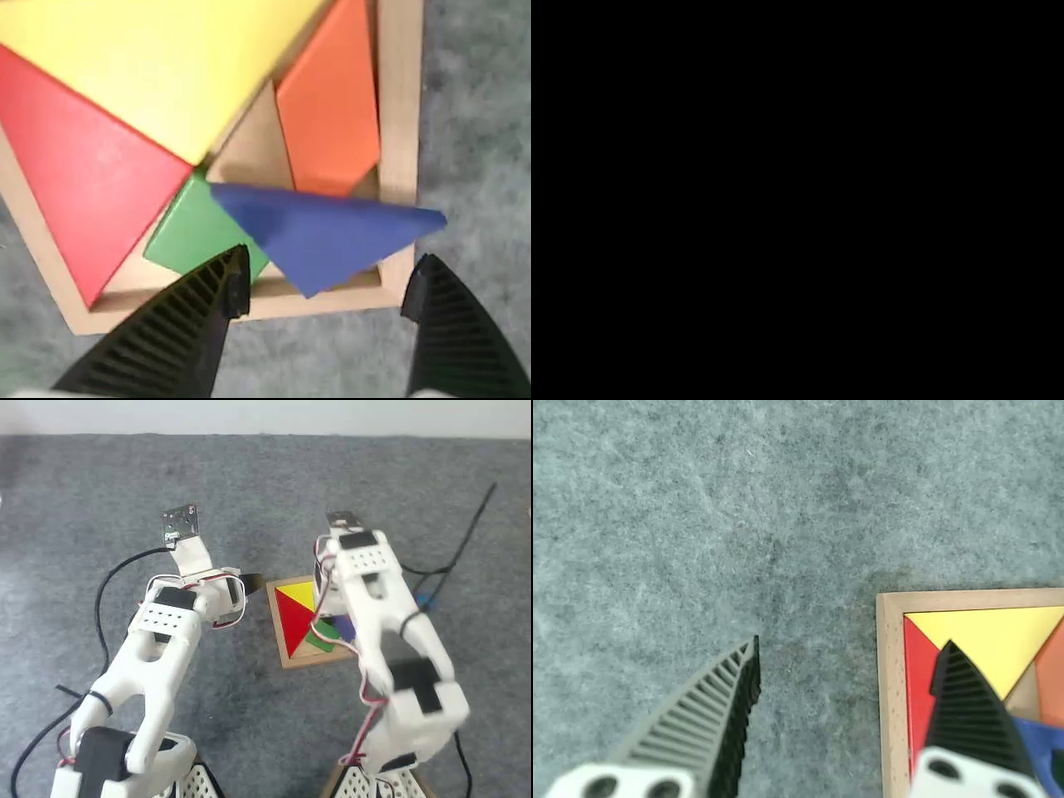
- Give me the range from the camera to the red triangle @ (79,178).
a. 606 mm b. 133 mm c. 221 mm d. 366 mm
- b.
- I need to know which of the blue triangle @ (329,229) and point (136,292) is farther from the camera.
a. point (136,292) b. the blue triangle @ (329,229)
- a.
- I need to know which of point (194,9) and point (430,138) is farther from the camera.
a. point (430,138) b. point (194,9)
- a.
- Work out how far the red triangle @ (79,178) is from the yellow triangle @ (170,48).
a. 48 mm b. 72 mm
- a.
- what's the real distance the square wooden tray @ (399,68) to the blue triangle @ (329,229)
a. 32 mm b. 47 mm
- b.
